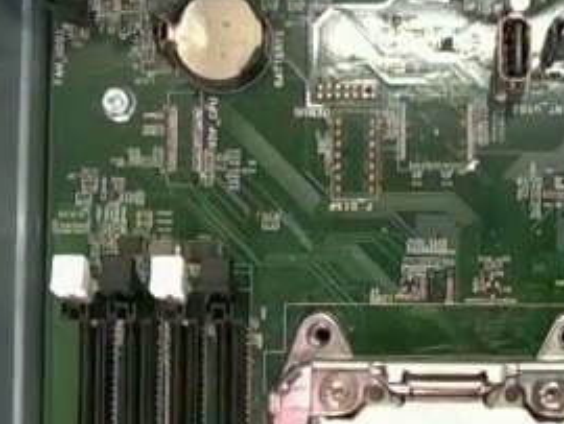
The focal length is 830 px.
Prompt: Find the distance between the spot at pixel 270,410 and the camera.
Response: 0.182m

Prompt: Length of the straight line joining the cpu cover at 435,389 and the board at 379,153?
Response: 0.054m

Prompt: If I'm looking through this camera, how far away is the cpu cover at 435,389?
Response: 0.173m

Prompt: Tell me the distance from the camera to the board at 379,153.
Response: 0.187m

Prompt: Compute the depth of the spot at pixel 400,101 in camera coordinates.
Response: 0.188m

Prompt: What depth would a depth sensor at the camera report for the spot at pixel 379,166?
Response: 0.187m

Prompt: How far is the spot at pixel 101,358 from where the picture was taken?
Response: 0.188m

